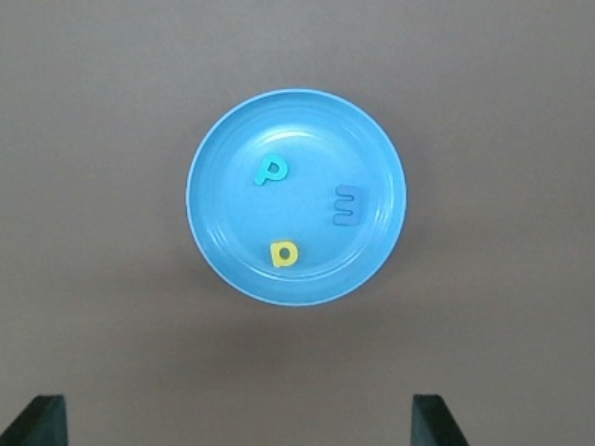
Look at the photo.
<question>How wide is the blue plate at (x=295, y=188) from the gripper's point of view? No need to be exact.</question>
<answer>20cm</answer>
